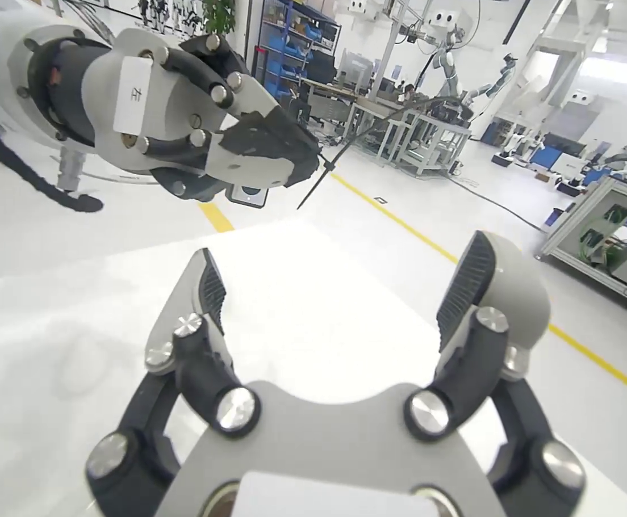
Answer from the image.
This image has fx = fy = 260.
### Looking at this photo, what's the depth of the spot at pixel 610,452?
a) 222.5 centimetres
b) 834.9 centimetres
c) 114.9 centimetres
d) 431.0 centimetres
c) 114.9 centimetres

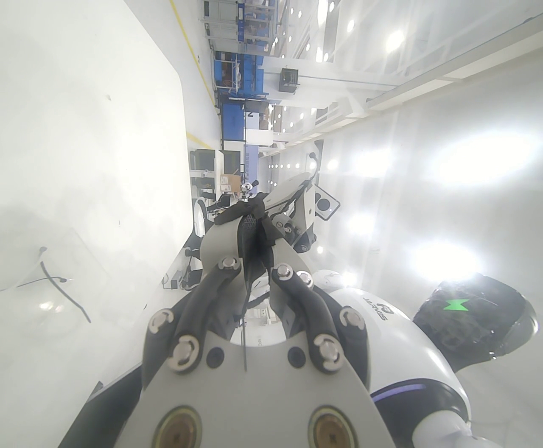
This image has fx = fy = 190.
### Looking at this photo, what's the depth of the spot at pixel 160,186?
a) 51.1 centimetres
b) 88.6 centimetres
a) 51.1 centimetres

